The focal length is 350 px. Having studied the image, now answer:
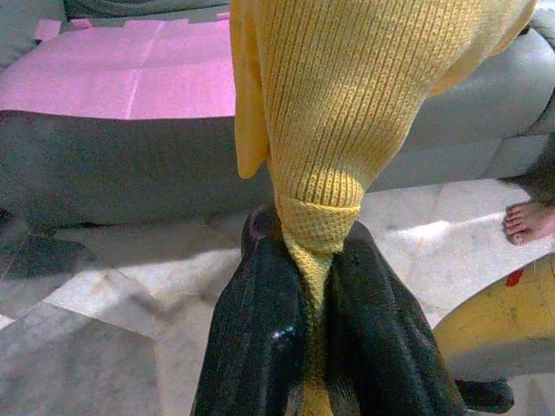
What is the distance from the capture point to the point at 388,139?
0.209ft

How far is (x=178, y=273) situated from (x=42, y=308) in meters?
0.34

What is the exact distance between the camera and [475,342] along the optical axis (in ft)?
1.13

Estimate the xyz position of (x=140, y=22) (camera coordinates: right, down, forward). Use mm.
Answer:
(-342, -460, 859)

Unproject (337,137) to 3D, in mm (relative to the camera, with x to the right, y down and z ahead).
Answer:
(10, -13, 61)

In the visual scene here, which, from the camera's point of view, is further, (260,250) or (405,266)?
(405,266)

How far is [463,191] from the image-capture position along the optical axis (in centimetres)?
99.6

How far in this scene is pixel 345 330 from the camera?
6.1cm

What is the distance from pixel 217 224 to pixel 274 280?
0.92 metres

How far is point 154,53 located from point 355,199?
2.552 ft

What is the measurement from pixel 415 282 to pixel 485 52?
855 millimetres

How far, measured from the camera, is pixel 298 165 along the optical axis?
0.209 feet

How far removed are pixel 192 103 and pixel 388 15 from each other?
24.24 inches

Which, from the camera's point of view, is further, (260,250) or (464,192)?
(464,192)

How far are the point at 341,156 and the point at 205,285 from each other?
842 mm

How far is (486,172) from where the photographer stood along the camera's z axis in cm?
95.2

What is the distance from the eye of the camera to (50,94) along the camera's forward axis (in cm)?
61.7

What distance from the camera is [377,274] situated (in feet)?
0.21

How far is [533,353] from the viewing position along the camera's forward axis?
11.90 inches

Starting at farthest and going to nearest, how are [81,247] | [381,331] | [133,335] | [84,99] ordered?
[81,247] > [133,335] > [84,99] > [381,331]

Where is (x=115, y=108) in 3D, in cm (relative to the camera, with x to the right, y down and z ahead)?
(-28.5, -17.4, 60.6)

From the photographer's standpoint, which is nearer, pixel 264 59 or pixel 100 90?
pixel 264 59

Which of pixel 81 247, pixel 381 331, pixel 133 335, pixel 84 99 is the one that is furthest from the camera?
pixel 81 247
